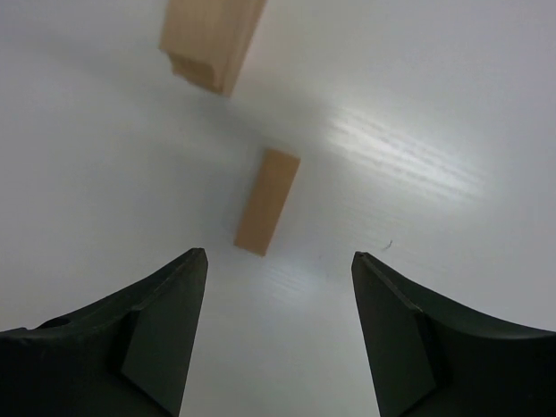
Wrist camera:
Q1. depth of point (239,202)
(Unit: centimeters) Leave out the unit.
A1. 26.3

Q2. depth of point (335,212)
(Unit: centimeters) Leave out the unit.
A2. 25.8

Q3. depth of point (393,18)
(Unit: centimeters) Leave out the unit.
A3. 22.7

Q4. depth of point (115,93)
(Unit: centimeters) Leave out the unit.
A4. 25.3

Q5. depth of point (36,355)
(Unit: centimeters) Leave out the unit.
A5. 4.8

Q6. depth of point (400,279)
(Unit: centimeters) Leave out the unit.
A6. 10.7

